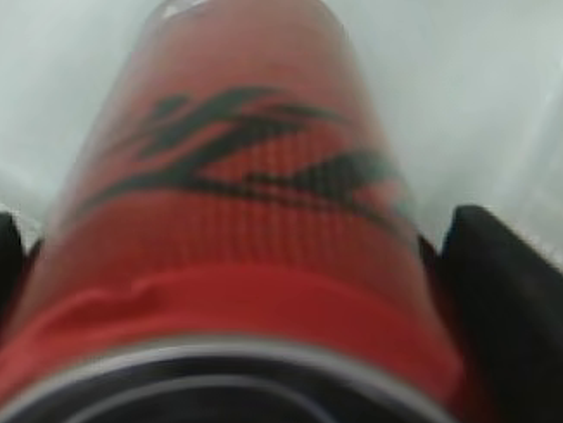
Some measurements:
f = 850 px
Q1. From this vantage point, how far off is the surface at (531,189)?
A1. About 237 mm.

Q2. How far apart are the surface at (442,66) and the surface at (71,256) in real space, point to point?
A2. About 160 mm.

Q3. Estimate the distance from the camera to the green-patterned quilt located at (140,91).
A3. Green-patterned quilt not visible.

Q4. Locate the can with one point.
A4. (251,170)

